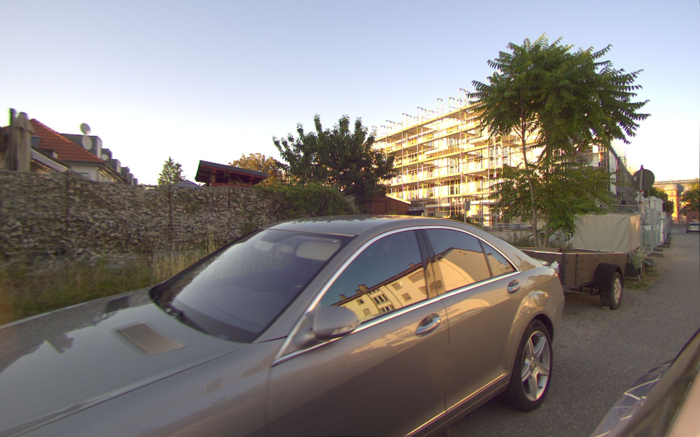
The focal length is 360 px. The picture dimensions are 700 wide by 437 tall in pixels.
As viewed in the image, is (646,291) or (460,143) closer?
(646,291)

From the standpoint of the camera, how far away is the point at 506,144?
101ft

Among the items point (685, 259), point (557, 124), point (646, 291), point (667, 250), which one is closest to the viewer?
point (646, 291)

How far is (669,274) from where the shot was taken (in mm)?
9609

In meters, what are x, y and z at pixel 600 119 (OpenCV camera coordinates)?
(6.46, -2.32, 9.16)

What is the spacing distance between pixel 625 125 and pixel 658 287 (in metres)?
4.84

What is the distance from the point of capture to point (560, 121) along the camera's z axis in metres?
9.24

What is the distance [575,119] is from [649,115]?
229 cm

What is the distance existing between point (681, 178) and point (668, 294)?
54.1 metres

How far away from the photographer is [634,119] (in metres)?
9.71

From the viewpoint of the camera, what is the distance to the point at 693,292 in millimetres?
7314

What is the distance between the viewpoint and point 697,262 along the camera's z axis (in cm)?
1219

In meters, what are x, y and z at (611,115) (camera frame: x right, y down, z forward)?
(6.85, -2.45, 9.32)

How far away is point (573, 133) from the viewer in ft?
36.1

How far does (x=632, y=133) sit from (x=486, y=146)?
922 inches

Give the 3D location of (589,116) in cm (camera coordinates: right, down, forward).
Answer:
(636, -245, 942)

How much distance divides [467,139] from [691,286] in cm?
3186

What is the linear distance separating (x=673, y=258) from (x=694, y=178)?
45.3 metres

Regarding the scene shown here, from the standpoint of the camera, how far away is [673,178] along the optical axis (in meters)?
46.9

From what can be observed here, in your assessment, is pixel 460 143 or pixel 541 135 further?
pixel 460 143

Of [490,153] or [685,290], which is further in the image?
[490,153]

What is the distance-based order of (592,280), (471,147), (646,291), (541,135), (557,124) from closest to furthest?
1. (592,280)
2. (646,291)
3. (557,124)
4. (541,135)
5. (471,147)

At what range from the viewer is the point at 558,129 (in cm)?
960
